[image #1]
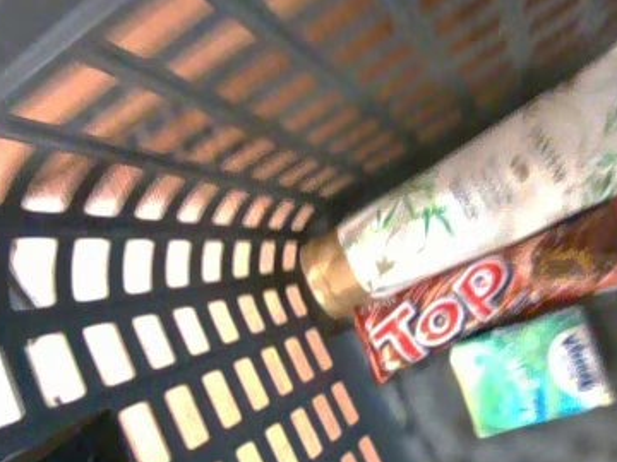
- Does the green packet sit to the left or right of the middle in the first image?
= right
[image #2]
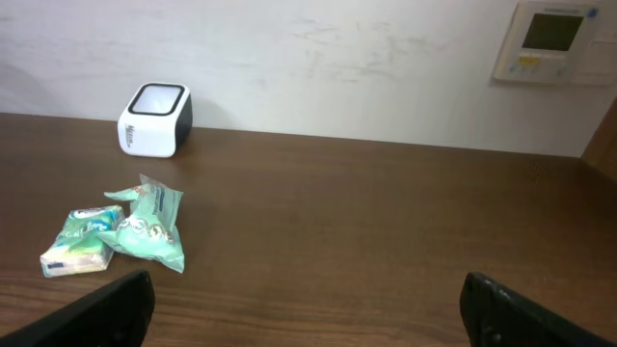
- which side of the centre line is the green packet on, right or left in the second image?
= left
